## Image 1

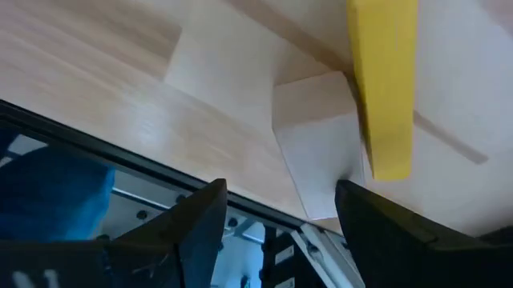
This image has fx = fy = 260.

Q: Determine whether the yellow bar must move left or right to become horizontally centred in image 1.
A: Left.
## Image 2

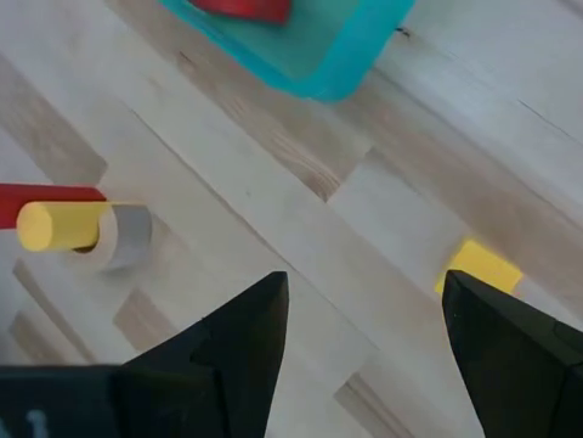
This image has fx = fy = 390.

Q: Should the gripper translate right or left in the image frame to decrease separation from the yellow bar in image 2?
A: Left.
